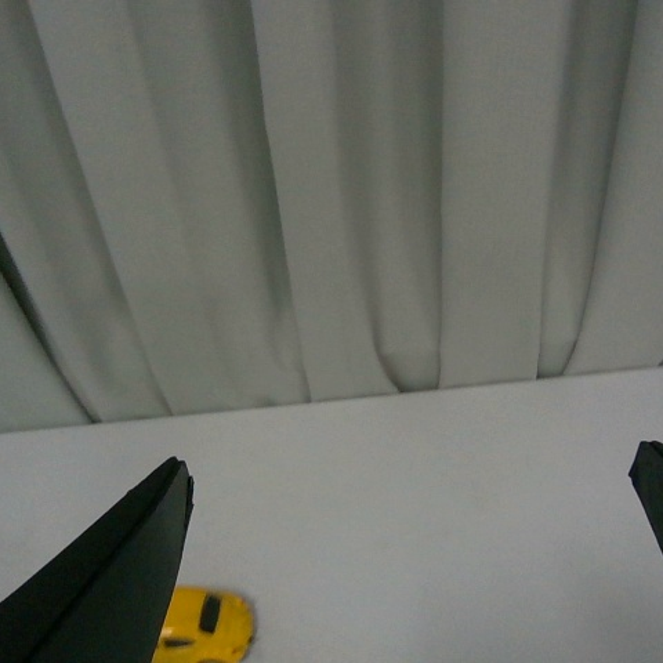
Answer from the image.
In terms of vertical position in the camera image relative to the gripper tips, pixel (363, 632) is further down.
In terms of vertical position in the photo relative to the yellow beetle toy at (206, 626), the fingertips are further up.
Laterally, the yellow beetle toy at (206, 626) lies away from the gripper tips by 9.2 cm left.
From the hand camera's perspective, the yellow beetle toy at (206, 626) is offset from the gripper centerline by 25.2 cm down.
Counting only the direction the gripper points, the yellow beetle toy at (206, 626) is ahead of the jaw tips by 12.6 cm.
